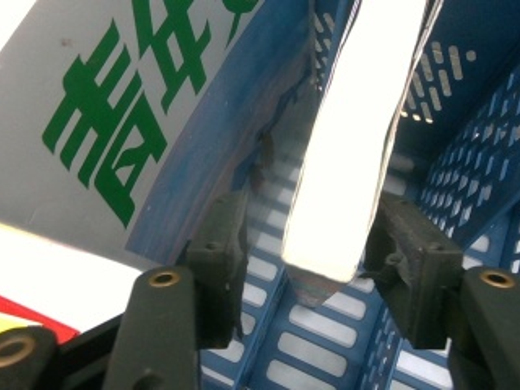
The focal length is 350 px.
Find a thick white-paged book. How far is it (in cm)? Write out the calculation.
Position in the image: (353, 132)
Opposite edges: (312, 136), (388, 159)
Span in pixels = √((388 − 312)² + (159 − 136)²) = 79 px
Actual span ≈ 1.8 cm
Distance = focal length × actual span ÷ span in pixels = 350 × 1.8 ÷ 79 = 8.0 cm
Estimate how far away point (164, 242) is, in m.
0.163
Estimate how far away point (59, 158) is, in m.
0.094
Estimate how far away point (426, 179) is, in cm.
31.7
